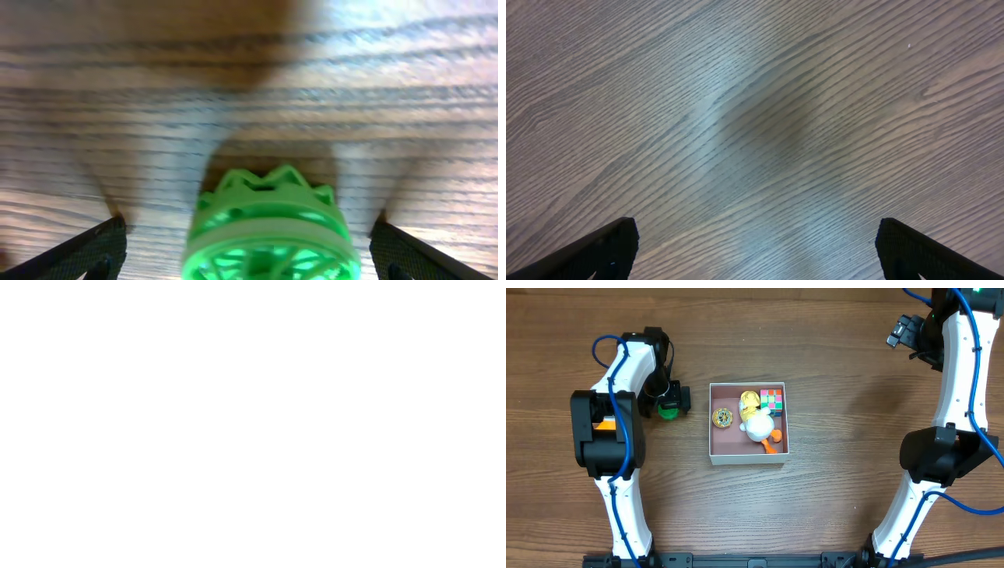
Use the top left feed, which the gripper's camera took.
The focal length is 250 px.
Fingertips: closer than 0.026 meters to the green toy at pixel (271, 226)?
No
